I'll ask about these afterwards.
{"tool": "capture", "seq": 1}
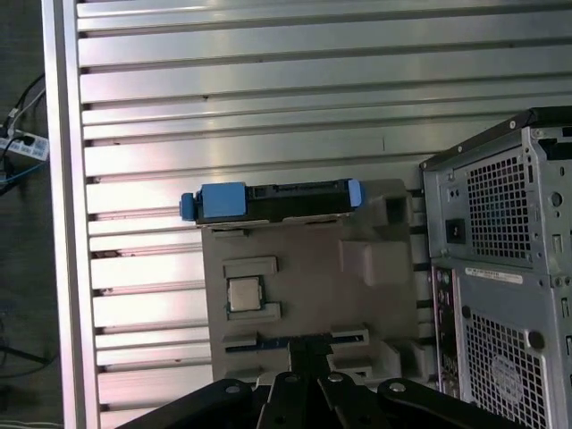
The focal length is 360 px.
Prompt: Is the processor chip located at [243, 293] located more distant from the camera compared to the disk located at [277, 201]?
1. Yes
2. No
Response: 1.

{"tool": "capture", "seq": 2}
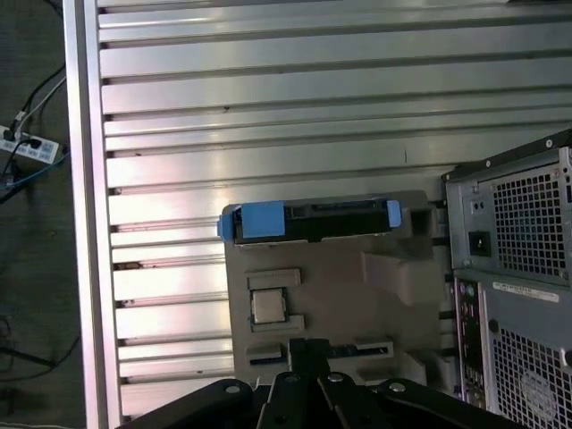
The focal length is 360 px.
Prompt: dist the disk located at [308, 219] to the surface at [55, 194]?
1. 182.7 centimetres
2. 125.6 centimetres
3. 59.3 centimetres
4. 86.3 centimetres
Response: 2.

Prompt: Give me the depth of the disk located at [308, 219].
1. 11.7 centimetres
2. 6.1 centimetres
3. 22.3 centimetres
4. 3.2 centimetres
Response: 3.

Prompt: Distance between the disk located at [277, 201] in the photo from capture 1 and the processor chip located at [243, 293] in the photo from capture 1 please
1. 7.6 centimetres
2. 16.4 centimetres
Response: 2.

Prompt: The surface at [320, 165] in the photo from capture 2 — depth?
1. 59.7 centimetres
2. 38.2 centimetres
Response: 2.

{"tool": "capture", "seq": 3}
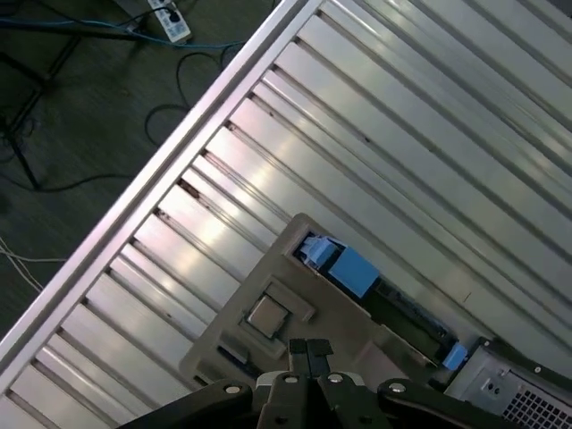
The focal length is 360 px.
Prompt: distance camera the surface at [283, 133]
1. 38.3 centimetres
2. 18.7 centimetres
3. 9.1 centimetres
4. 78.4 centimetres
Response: 1.

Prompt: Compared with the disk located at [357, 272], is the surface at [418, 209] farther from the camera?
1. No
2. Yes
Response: 2.

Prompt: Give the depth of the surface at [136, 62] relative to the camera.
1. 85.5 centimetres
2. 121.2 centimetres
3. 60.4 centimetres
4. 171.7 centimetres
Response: 2.

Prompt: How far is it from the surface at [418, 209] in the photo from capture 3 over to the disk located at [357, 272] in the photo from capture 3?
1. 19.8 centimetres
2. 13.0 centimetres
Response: 1.

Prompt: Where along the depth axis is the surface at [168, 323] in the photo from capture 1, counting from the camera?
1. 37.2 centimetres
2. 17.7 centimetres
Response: 1.

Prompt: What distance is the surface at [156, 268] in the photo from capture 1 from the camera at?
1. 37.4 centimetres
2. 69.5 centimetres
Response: 1.

